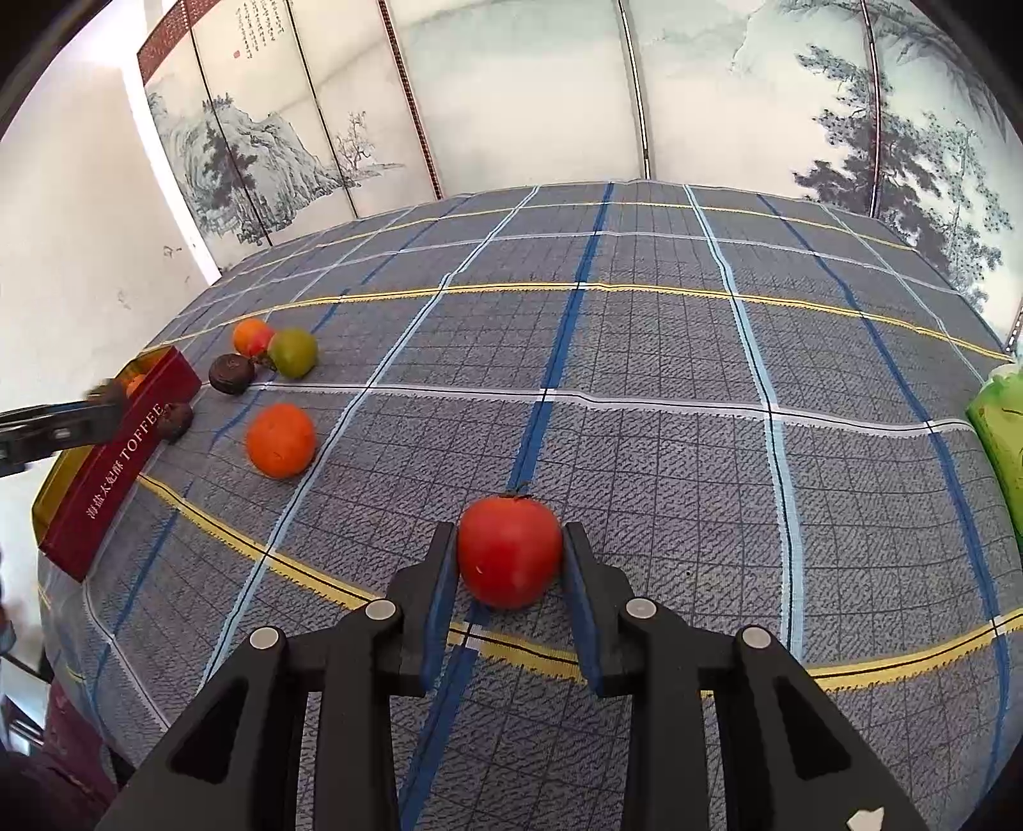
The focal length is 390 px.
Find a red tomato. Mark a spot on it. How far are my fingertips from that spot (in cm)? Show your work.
Where the fingertips would meet: at (512, 543), depth ≈ 12.9 cm
Red tomato: at (509, 551), depth ≈ 10.2 cm
Forward = object depth - fingertip depth = 10.2 - 12.9 = -2.7 cm
Right of the fingertips ≈ -0.1 cm
Down from the fingertips ≈ -0.5 cm
Distance = √(forward² + right² + down²) = √((-2.7)² + (-0.1)² + (-0.5)²) = 2.7 cm
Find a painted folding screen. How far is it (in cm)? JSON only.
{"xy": [511, 96], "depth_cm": 60.0}
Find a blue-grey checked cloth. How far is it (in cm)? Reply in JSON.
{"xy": [639, 357], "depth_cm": 18.6}
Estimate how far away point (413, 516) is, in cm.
14.9
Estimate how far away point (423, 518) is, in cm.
14.8
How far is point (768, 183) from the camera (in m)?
0.523
